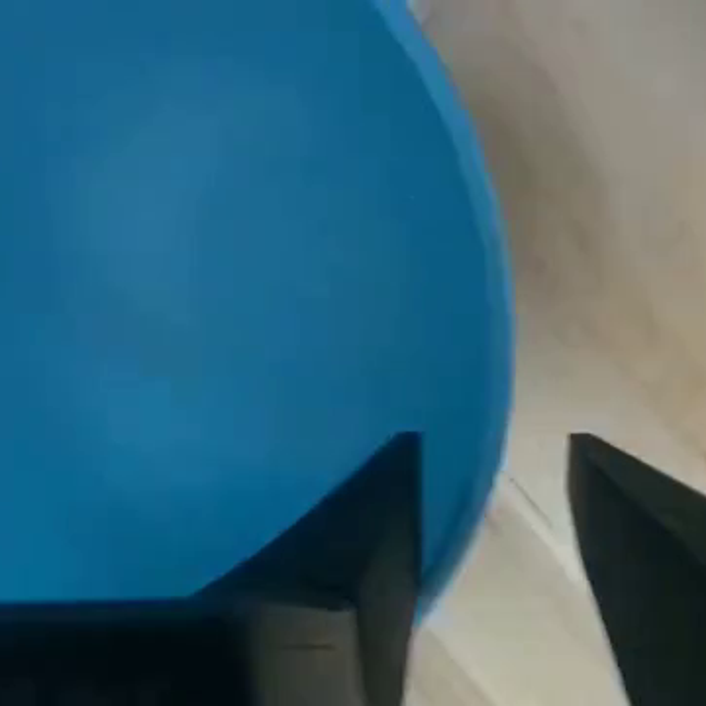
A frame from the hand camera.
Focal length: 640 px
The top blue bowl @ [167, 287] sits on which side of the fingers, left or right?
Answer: I'd say left.
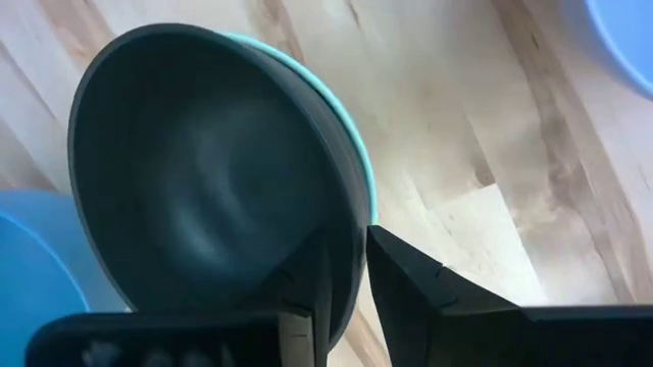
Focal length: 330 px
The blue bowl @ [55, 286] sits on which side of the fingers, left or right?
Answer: I'd say left.
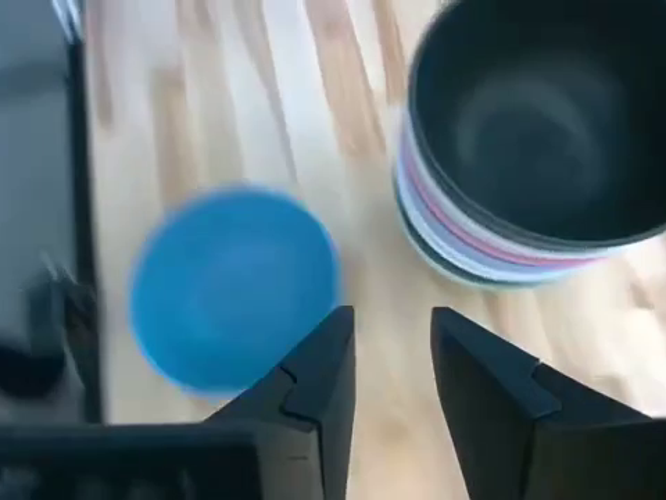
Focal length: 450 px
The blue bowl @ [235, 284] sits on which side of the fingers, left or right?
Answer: I'd say left.
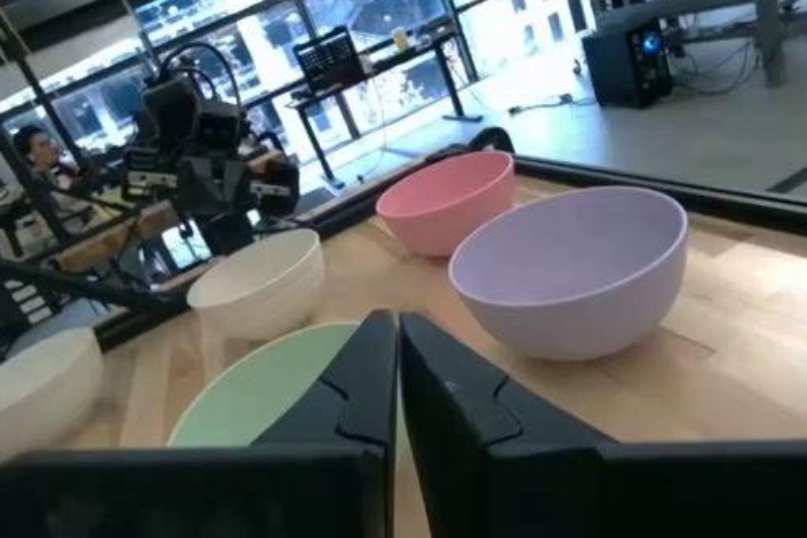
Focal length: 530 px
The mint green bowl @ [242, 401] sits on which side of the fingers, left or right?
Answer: I'd say left.
